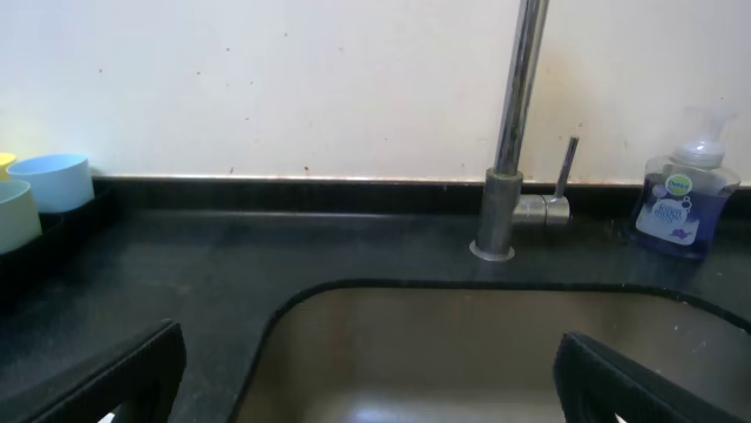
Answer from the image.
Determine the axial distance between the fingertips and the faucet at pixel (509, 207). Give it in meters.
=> 0.292
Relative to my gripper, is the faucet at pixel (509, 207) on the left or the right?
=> right
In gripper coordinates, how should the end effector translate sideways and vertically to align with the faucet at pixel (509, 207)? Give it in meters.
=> right: 0.139; down: 0.112
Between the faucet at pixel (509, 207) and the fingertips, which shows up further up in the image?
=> the faucet at pixel (509, 207)
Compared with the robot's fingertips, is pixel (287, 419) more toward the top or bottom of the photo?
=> bottom
